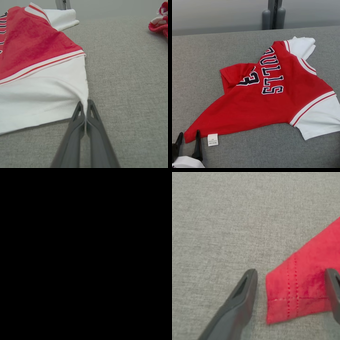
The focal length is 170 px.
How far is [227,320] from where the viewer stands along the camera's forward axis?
0.073 m

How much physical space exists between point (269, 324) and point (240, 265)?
4.5 centimetres

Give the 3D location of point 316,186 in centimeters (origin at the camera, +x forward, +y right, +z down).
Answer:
(18.7, 6.8, -8.0)

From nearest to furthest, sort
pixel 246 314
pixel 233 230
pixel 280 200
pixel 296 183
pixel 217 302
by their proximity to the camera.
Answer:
pixel 246 314
pixel 217 302
pixel 233 230
pixel 280 200
pixel 296 183

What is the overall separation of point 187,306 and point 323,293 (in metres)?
0.083

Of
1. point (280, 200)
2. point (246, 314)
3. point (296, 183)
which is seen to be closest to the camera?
point (246, 314)

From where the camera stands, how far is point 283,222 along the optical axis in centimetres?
14.8

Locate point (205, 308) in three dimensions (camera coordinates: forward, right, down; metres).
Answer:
(0.108, -0.029, 0.031)

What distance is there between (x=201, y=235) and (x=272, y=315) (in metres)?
0.085

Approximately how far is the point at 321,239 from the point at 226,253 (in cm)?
7.0

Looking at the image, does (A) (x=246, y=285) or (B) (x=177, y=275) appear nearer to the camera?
(A) (x=246, y=285)

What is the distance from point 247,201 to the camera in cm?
17.1

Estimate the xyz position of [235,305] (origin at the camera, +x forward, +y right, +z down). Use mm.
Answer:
(78, -9, 22)

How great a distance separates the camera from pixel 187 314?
0.107 meters

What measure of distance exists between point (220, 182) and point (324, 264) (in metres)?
0.144

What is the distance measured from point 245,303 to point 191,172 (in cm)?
18.6

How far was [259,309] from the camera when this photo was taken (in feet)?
0.344

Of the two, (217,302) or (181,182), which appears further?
(181,182)

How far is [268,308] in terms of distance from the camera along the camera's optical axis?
101 millimetres

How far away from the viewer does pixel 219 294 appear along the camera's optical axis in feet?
0.370

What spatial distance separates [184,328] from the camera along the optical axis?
0.103 meters

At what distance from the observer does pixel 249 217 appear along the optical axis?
15.5cm

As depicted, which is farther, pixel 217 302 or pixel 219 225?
pixel 219 225
